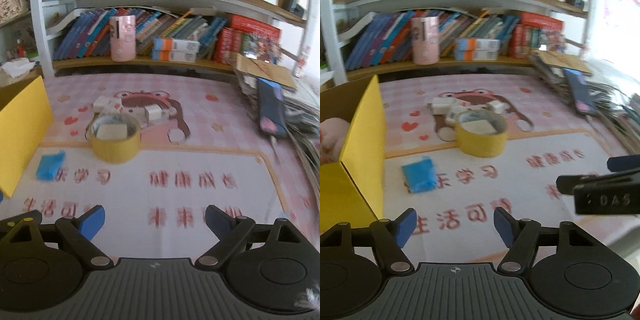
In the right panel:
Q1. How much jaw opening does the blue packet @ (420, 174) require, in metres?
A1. Approximately 0.046 m

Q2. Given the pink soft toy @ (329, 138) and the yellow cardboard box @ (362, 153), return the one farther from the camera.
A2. The pink soft toy

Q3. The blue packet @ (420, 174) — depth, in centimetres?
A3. Approximately 26.6 cm

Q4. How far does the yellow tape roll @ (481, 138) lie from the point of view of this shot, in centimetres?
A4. Approximately 28.4 cm

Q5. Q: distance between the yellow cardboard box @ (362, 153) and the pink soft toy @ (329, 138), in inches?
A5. Approximately 4.2 in

